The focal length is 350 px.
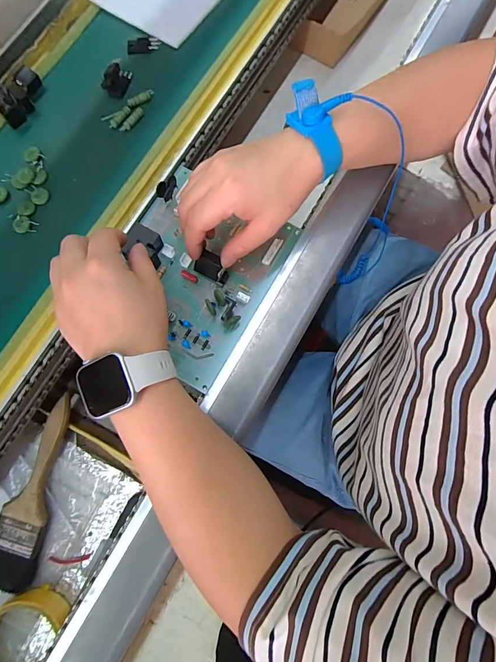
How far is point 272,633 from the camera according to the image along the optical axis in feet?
0.691

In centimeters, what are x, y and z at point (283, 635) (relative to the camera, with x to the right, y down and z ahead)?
(2.2, 18.8, 20.9)

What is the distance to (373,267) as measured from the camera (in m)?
0.513

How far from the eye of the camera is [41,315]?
31.2cm

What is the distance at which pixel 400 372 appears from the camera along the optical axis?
27.6 centimetres

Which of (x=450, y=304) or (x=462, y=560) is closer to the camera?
(x=462, y=560)

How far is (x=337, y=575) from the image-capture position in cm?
21.8

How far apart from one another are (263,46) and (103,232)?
1.022 ft

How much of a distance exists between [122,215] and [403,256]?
37.7cm

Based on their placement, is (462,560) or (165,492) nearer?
(462,560)

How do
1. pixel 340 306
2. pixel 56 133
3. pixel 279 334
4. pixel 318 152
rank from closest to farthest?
1. pixel 318 152
2. pixel 279 334
3. pixel 56 133
4. pixel 340 306

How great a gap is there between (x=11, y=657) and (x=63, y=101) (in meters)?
0.567

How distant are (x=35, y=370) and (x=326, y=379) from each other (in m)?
0.349

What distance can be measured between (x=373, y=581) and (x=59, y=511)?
12.21 inches

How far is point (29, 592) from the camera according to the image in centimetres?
33.3

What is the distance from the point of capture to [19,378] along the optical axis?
0.306 meters

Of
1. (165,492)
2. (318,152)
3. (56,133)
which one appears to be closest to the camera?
(165,492)

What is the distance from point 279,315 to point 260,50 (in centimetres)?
31.0

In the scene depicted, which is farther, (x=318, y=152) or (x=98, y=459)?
(x=98, y=459)

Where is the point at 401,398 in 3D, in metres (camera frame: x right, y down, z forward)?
(0.110, 0.049, 0.255)

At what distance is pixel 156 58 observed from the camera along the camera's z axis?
0.391 m

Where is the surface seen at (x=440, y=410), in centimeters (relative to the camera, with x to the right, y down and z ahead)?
(11.9, 5.0, 22.0)

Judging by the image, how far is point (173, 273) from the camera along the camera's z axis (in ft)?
1.118
